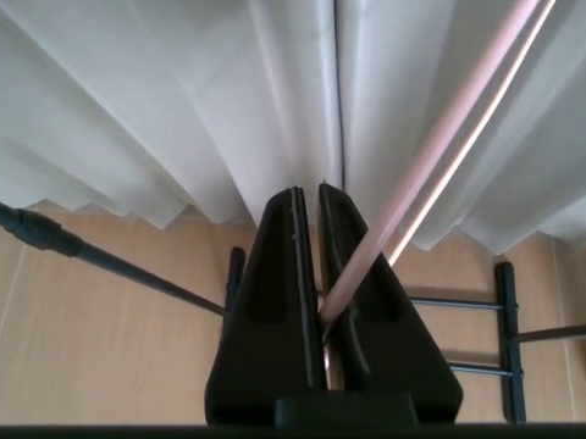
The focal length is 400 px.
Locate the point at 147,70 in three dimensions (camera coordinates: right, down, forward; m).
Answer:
(-0.191, -0.196, 0.515)

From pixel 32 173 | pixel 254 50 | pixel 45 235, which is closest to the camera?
pixel 45 235

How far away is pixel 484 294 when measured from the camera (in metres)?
1.115

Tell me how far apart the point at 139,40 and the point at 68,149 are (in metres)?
0.428

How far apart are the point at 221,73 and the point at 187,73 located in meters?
0.043

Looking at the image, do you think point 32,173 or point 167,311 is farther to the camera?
point 167,311

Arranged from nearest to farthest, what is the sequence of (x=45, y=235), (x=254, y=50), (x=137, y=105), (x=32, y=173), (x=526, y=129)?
(x=45, y=235) < (x=254, y=50) < (x=137, y=105) < (x=526, y=129) < (x=32, y=173)

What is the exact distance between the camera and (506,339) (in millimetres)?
1054

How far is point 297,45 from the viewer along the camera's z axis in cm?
44.2

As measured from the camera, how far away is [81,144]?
78.2 cm

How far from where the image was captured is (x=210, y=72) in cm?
49.0

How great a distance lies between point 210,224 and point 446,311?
0.739 m

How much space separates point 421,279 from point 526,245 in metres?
0.310

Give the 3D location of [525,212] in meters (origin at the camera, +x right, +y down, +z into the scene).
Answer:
(0.500, -0.015, 0.880)

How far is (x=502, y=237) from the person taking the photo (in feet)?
3.396

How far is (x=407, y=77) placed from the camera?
0.500m

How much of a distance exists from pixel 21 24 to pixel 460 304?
110.6cm

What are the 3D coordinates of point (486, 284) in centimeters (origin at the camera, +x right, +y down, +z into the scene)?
(53.2, 17.9, 112.3)

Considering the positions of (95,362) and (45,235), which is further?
(95,362)

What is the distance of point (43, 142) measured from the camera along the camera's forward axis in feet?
2.506

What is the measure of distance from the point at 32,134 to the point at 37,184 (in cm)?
45.2

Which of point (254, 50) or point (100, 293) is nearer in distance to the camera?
point (254, 50)

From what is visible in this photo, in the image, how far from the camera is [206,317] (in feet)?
3.870
